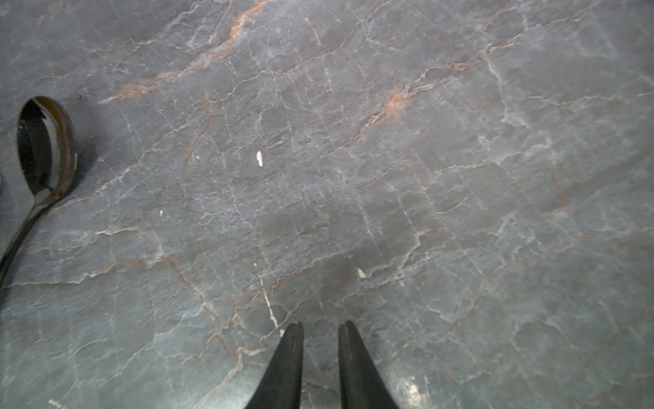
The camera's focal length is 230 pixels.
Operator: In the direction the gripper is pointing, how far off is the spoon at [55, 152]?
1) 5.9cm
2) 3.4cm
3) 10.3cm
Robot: 1
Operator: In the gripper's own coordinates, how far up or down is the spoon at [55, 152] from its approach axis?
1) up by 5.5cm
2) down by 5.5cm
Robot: 1
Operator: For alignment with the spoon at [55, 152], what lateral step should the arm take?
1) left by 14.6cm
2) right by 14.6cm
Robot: 1
